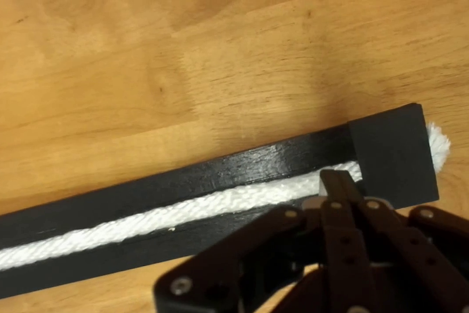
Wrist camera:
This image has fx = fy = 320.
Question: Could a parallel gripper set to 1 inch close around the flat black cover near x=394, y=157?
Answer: no

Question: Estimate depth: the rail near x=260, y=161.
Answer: roughly 23 centimeters

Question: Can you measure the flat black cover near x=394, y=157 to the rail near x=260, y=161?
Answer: roughly 9 centimeters

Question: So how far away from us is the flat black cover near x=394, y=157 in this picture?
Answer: roughly 23 centimeters

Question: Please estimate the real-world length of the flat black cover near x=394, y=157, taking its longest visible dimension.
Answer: roughly 7 centimeters

